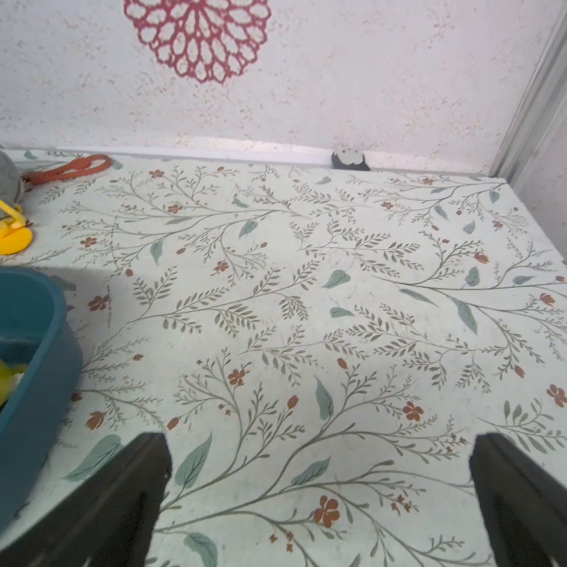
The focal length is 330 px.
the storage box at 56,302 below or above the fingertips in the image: above
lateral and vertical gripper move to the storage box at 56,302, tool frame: left 17.2 cm / down 2.8 cm
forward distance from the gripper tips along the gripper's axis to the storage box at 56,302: 11.8 cm
